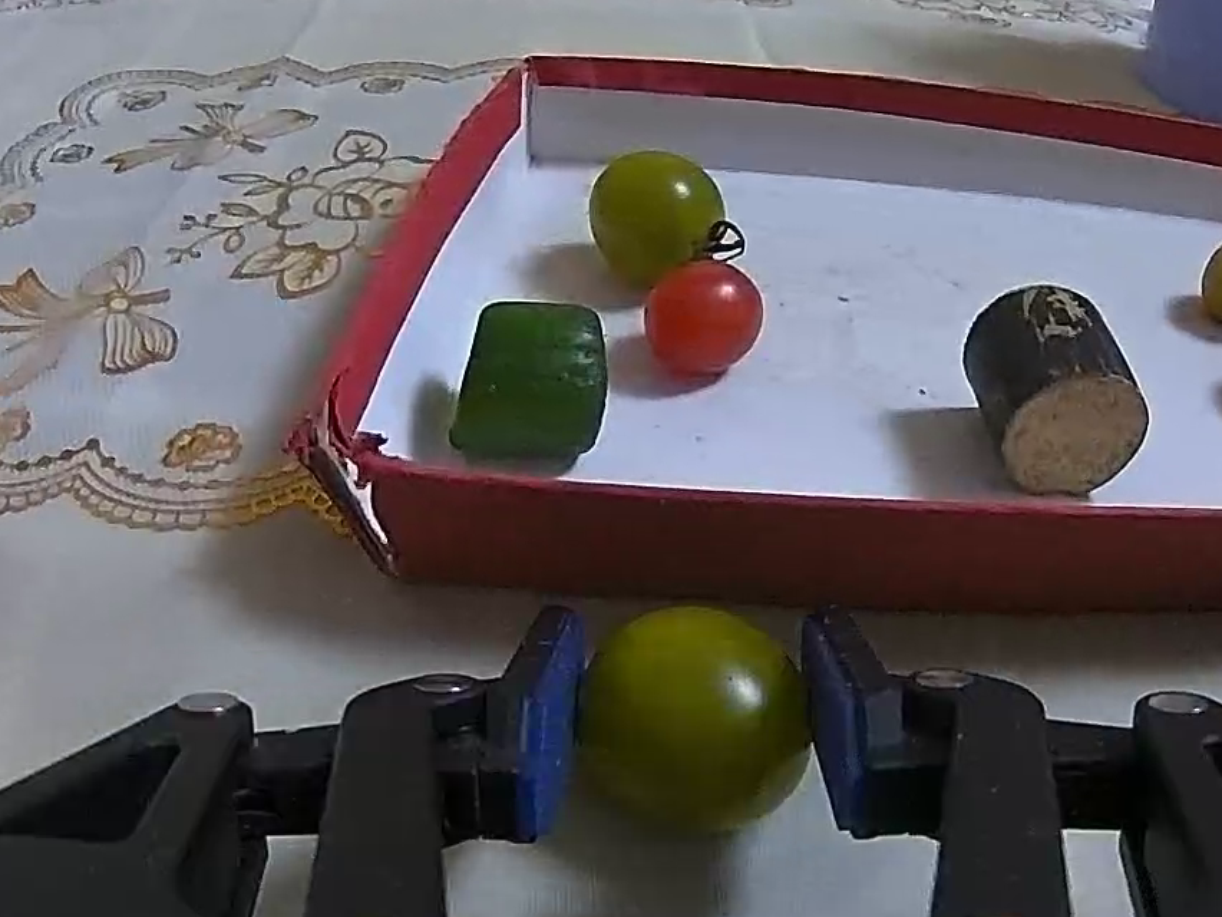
Prompt: Does the round olive-green tomato at pixel 694,713 fail to be farther from the lens than the green cucumber chunk at pixel 532,379?
Response: yes

Prompt: Which statement about distance from the camera is false: the green cucumber chunk at pixel 532,379 is nearer or the round olive-green tomato at pixel 694,713 is nearer?
Response: the green cucumber chunk is nearer

Prompt: If a loop walks image rows from top to bottom, which of the green cucumber chunk at pixel 532,379 or the round olive-green tomato at pixel 694,713 does it hit first?
Response: the green cucumber chunk

